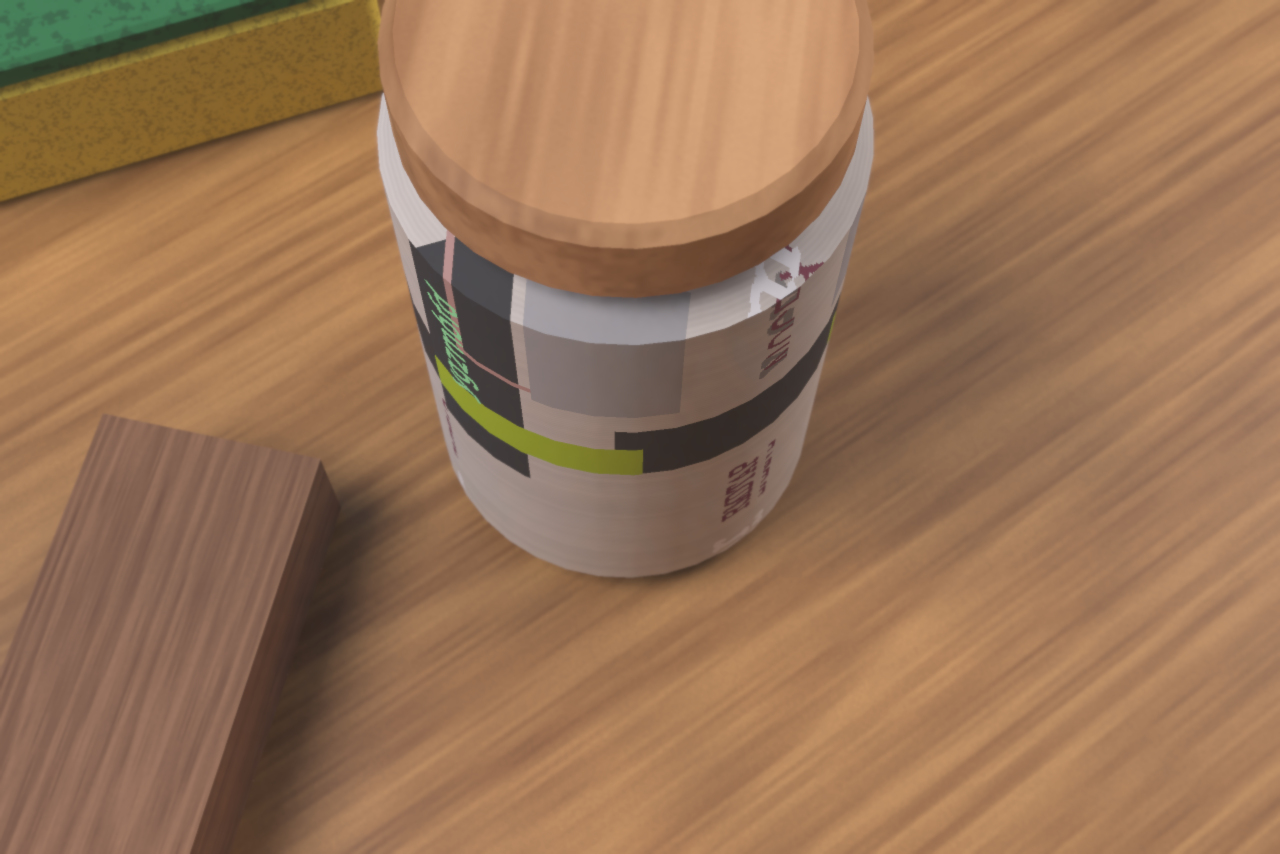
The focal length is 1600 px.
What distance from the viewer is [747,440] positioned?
231mm

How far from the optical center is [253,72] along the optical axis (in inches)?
11.69

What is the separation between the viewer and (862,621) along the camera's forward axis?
0.893ft

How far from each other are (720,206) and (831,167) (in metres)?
0.016

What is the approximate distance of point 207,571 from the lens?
252mm

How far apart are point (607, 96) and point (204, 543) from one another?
0.365ft

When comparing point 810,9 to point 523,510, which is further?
point 523,510

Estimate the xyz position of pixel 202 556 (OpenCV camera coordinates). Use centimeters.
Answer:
(-6.9, 2.0, 25.3)

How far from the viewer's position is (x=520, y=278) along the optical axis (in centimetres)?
19.2

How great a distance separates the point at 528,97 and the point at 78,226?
0.152m

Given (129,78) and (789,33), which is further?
(129,78)

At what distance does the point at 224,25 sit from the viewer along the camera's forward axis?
0.937 feet

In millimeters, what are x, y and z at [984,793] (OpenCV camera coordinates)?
(56, 59, 260)

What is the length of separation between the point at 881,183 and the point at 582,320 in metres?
0.133

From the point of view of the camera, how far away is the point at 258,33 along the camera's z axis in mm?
288

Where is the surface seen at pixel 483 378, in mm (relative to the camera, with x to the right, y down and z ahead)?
(-21, -7, 215)

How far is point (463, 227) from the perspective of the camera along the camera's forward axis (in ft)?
0.612

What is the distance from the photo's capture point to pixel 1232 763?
26.3 centimetres

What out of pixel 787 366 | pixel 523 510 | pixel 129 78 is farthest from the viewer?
pixel 129 78

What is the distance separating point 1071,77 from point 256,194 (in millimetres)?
162

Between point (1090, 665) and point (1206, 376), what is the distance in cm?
6.1

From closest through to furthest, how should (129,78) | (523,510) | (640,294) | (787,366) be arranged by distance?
(640,294), (787,366), (523,510), (129,78)
